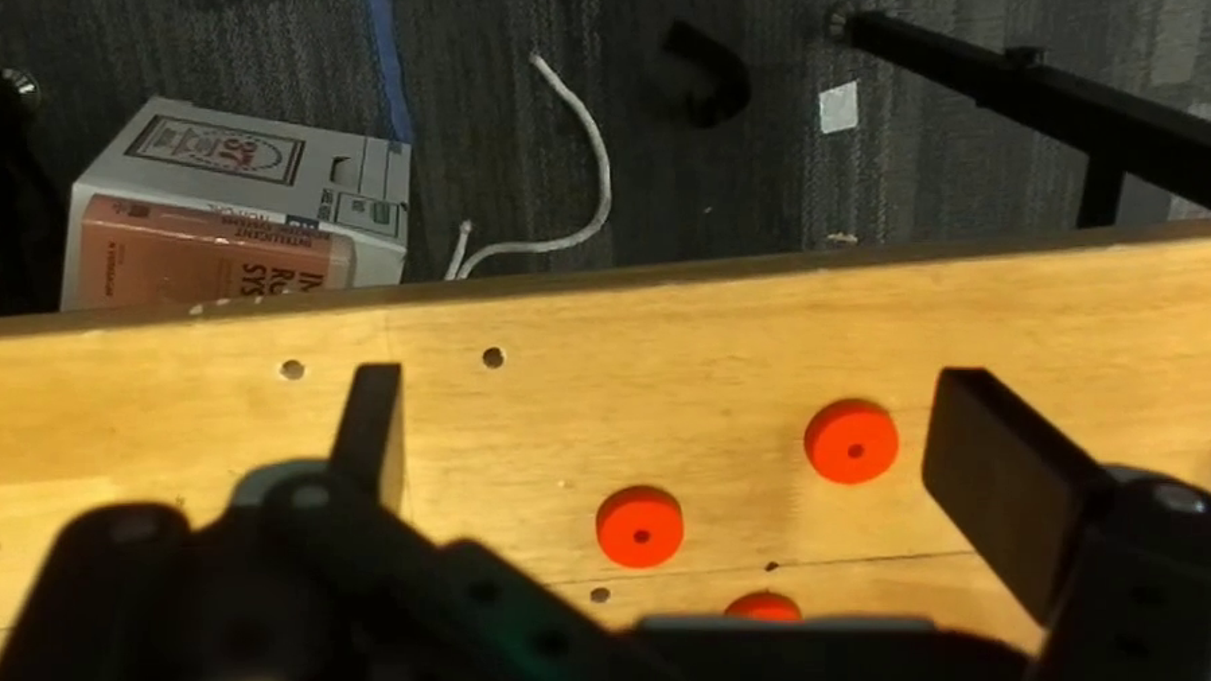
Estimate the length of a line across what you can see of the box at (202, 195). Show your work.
True span ≈ 36.5 cm
Edge pixels: (72, 206), (407, 180)
Span in pixels = √((407 - 72)² + (206 - 180)²) = 336 px
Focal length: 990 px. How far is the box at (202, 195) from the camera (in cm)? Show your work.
Distance from the camera = focal length × true span / span in pixels = 990 × 36.5 / 336 = 107.5 cm
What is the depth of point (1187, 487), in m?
0.117
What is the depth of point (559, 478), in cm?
41.7
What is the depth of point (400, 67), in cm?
121.2
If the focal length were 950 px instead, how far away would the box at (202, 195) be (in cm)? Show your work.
Distance from the camera = focal length × true span / span in pixels = 950 × 36.5 / 336 = 103.2 cm
